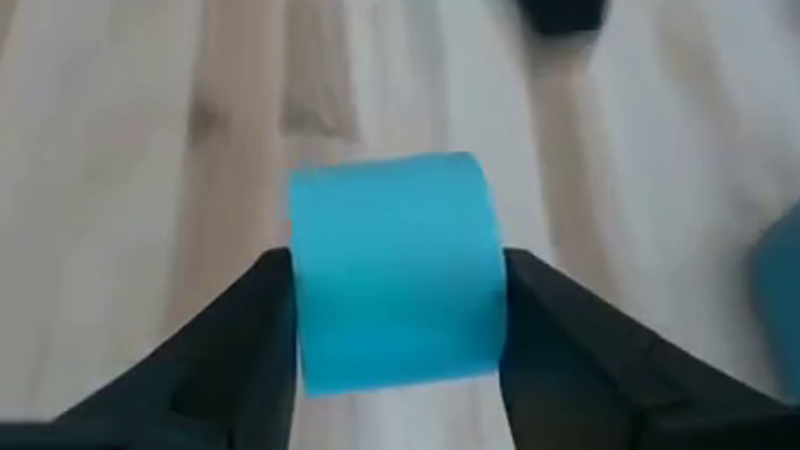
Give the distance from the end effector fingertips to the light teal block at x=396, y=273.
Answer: 1.1 centimeters
